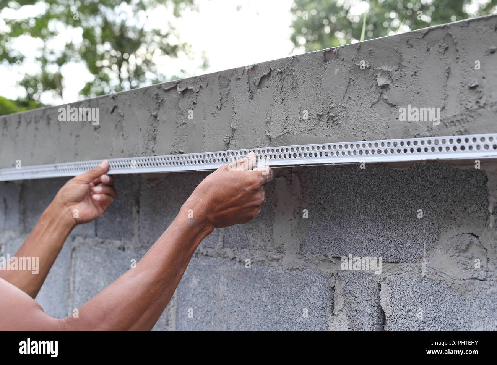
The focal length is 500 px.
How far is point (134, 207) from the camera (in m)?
1.350
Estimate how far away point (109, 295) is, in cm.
88.4
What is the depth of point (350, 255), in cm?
98.9
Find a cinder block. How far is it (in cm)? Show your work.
Position in the image: (389, 209)
Opposite edges: (309, 215), (486, 200)
Span in the image = √((486 − 309)² + (215 − 200)²) = 178 px
Physical span ≈ 34.0 cm
Distance = focal length × physical span / span in the image = 500 × 34.0 / 178 = 95.5 cm
